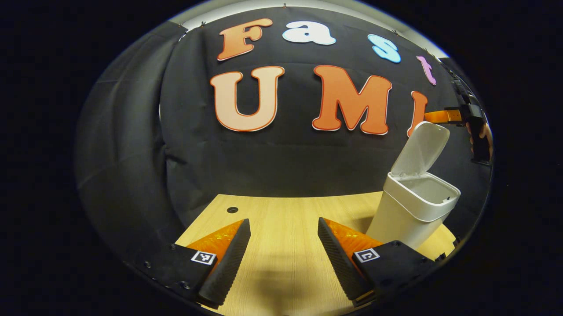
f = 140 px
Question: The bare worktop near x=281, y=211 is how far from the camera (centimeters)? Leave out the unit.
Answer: 58.9

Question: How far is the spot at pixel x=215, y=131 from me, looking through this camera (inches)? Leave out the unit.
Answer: 20.5

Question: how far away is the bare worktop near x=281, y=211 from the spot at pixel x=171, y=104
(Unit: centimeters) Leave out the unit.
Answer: 69.0

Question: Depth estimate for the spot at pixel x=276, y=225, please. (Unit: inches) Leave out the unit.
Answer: 20.1

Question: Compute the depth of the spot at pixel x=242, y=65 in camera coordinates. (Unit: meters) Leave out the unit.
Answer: 0.405

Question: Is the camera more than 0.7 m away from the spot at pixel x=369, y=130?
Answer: no

